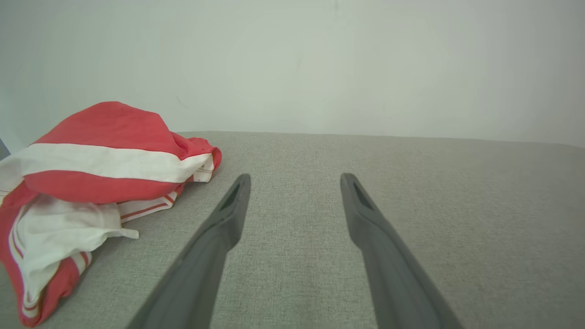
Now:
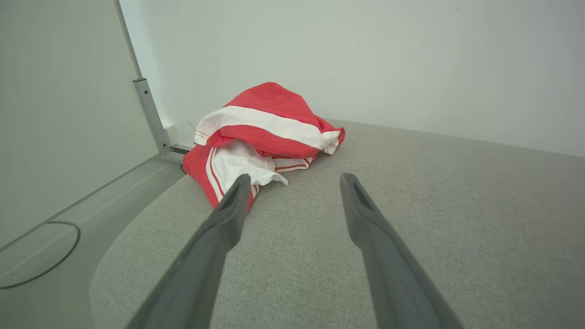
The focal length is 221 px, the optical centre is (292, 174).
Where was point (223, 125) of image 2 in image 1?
[24, 174]
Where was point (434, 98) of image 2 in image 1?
[328, 99]
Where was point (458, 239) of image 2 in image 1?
[340, 269]
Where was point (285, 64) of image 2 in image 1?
[166, 73]
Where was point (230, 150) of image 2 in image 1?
[44, 206]
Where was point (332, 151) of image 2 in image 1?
[206, 178]
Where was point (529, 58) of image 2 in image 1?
[403, 53]
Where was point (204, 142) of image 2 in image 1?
[1, 202]
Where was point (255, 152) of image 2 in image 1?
[83, 203]
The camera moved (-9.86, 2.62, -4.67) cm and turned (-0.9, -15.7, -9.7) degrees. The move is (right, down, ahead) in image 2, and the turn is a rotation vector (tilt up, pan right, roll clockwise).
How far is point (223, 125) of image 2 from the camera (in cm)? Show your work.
Match in image 1: (24, 174)
Lens distortion: too large to triangulate
Depth ≈ 30.9 cm
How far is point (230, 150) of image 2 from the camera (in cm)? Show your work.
Match in image 1: (44, 206)
Lens distortion: too large to triangulate
Depth ≈ 31.7 cm
